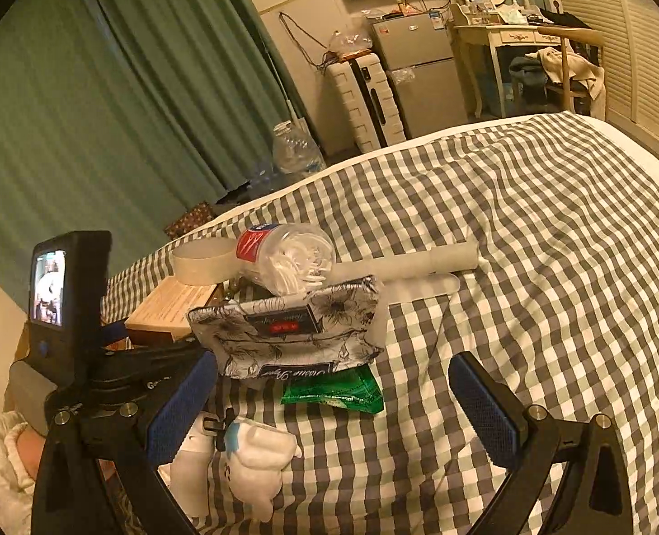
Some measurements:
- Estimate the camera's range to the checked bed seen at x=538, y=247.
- It's roughly 179 millimetres from the lens.
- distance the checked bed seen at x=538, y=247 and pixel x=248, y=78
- About 1879 millimetres.
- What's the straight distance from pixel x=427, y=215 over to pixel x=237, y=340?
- It comes to 184 millimetres.
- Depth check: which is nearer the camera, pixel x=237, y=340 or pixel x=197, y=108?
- Pixel x=237, y=340 is the nearer one.
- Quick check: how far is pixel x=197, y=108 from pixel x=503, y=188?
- The distance is about 1992 millimetres.
